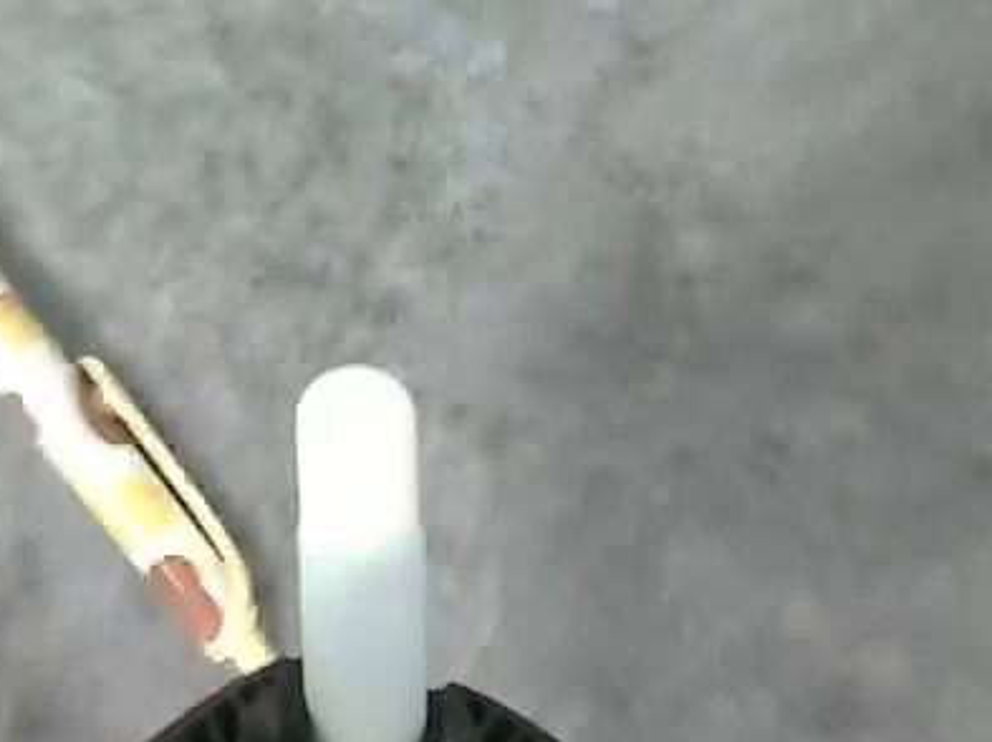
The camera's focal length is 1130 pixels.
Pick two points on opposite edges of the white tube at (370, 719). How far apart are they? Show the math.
True span ≈ 1.2 cm
Edges: (315, 721), (423, 718)
Span in pixels = √((423 - 315)² + (721 - 718)²) = 108 px
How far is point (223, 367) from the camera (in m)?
0.178
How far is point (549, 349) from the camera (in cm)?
18.1
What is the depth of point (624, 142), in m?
0.174
